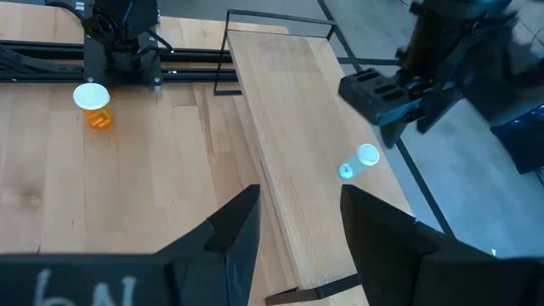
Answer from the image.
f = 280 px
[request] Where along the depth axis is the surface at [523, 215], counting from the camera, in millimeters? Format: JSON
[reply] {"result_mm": 1934}
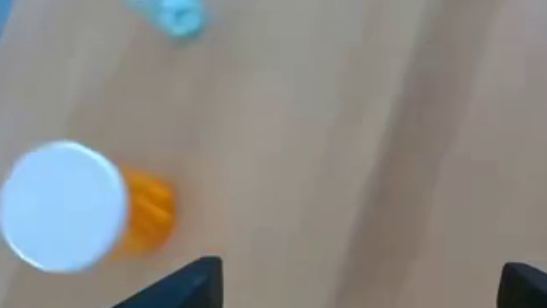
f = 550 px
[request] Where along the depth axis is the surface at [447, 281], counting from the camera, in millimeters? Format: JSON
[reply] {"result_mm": 368}
